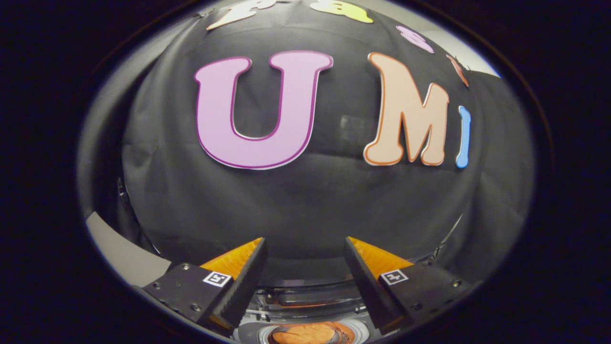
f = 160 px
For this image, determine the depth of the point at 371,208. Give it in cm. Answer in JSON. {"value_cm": 36.6}
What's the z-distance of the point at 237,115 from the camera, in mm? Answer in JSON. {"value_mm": 248}
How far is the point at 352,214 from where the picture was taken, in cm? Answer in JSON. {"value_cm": 36.5}
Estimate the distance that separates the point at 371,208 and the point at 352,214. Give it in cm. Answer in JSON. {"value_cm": 5.3}
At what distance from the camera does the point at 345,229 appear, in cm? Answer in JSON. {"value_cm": 37.9}
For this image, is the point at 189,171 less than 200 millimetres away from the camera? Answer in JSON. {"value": false}
